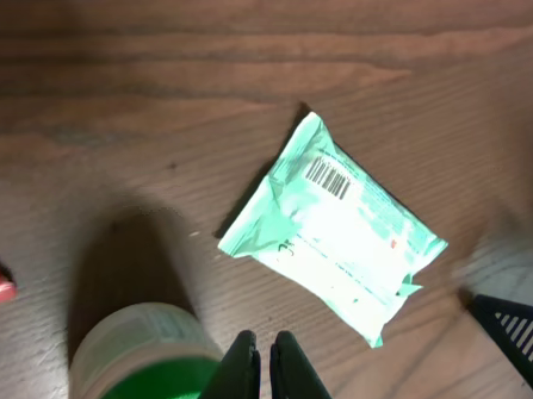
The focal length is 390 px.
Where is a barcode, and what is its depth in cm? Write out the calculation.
Pixel: (323, 174)
Endpoints: (310, 165), (348, 188)
Span in pixels = √((348 − 310)² + (188 − 165)²) = 44 px
Physical span ≈ 2.4 cm
Distance from the camera = focal length × physical span / span in pixels = 390 × 2.4 / 44 = 21.3 cm
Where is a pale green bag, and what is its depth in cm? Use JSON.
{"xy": [321, 225], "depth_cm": 20.7}
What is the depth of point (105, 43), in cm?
17.0
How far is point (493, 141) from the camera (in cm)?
29.3
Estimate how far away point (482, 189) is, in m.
0.29
